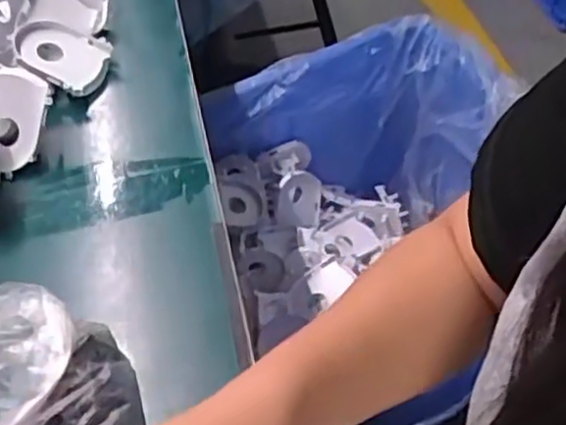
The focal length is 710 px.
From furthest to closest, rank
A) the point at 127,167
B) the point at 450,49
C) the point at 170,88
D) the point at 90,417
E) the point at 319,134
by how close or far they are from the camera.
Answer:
the point at 319,134
the point at 450,49
the point at 170,88
the point at 127,167
the point at 90,417

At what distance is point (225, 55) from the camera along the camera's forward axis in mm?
1571

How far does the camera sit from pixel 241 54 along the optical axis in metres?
1.607

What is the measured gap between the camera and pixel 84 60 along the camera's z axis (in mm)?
646

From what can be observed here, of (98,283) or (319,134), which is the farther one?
(319,134)

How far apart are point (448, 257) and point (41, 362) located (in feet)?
0.796

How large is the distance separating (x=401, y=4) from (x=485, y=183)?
4.502ft

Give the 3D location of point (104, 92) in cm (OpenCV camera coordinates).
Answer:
(-16.2, -10.8, 64.1)

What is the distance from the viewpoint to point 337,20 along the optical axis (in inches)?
59.48

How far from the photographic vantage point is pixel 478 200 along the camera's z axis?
380mm

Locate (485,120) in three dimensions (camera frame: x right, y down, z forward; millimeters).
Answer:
(231, -105, 835)

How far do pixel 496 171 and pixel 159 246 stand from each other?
9.89 inches

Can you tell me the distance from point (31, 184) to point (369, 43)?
19.09 inches

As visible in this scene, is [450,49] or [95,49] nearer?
[95,49]

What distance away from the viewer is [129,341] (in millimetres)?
463

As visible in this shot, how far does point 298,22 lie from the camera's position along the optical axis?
5.187 feet

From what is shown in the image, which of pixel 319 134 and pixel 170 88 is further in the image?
pixel 319 134

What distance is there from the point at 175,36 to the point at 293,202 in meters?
0.292

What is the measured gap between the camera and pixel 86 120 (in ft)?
2.056

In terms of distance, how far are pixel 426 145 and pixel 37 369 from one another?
678 mm

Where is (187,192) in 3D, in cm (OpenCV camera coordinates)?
(-7.3, -1.5, 54.6)

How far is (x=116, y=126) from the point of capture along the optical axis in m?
0.599

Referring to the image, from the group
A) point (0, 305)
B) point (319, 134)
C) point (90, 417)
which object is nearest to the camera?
point (90, 417)
